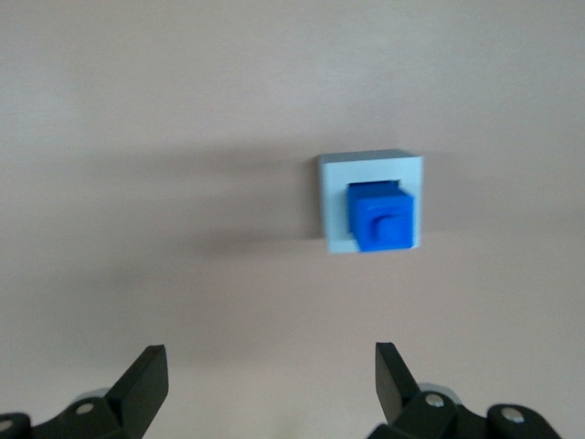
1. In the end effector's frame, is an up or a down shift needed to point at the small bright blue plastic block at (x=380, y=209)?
up
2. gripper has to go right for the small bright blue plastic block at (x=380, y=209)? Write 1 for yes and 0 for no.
1
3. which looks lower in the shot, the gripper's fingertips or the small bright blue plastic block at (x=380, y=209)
the gripper's fingertips
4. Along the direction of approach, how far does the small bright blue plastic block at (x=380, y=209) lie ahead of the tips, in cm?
13.1cm
